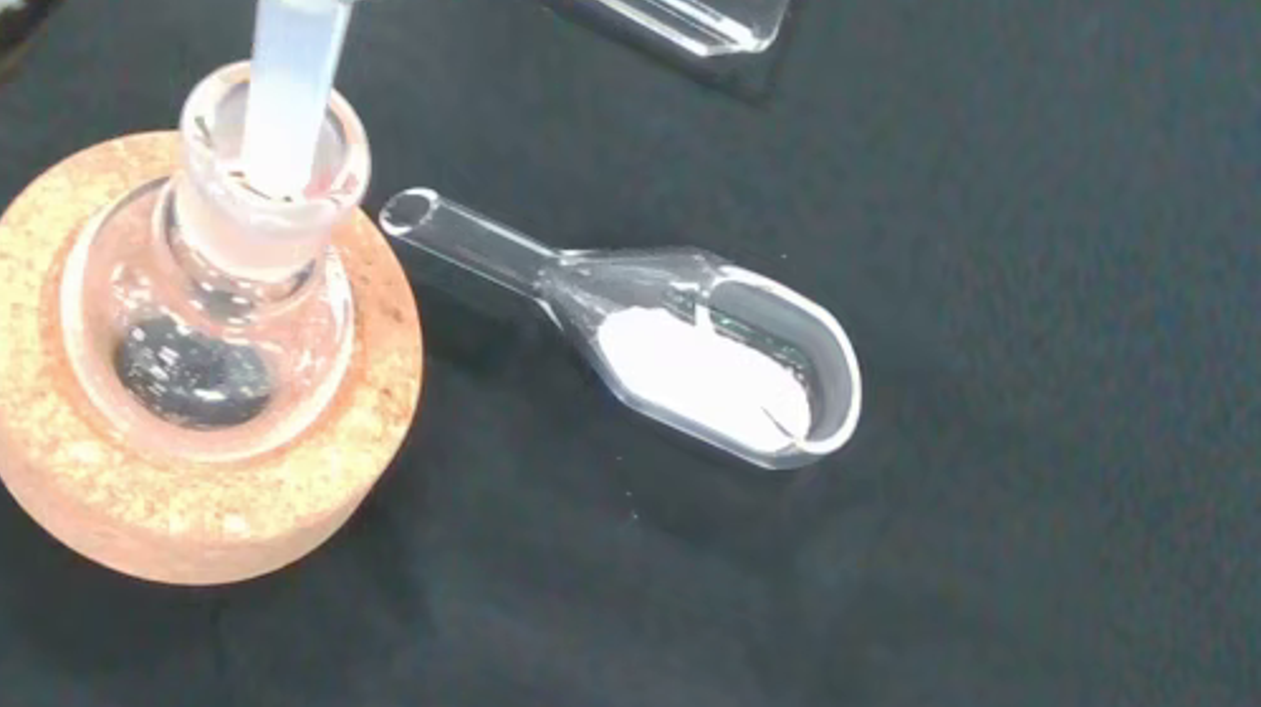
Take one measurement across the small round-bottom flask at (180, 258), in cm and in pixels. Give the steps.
True span ≈ 4.6 cm
Opposite edges: (75, 249), (344, 274)
Span in the image = √((344 − 75)² + (274 − 249)²) = 270 px
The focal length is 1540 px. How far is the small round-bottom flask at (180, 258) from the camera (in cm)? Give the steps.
Distance = focal length × true span / span in the image = 1540 × 4.6 / 270 = 26.2 cm
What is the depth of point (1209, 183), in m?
0.399
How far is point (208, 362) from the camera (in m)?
0.258
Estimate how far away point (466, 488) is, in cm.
31.1
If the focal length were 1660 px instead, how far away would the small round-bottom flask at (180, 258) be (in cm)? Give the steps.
Distance = focal length × true span / span in the image = 1660 × 4.6 / 270 = 28.3 cm
